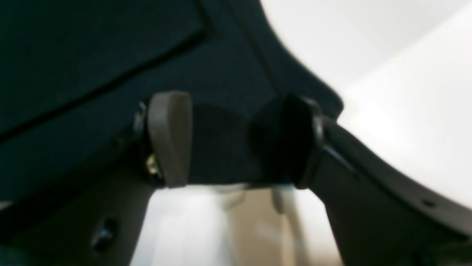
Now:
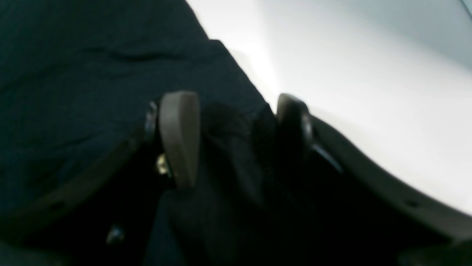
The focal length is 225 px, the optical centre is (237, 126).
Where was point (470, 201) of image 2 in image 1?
[401, 60]
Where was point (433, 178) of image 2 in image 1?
[376, 44]
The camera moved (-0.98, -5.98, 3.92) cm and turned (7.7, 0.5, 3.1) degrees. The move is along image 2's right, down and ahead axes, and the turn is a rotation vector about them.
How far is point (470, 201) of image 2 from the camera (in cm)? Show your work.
Match in image 1: (401, 60)
Lens distortion: too large to triangulate
Depth by eye ≈ 9.8 cm
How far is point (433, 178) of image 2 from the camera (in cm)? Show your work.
Match in image 1: (376, 44)
Lens distortion: small
With the camera's turn undone = (376, 44) rotated by (-7.7, -0.5, -3.1) degrees = (364, 70)
Shift in y = 70 − 178 = -108 px
Pixels from centre = 70 − 126 = -56 px
Depth = (focal length × move down − pixels from centre × move ahead) / shift = (225 × (-5.98) − (-56) × 3.92) / (-108) = (-1345.5 − (-219.52)) / (-108) = -1125.98 / (-108) = 10.4 cm
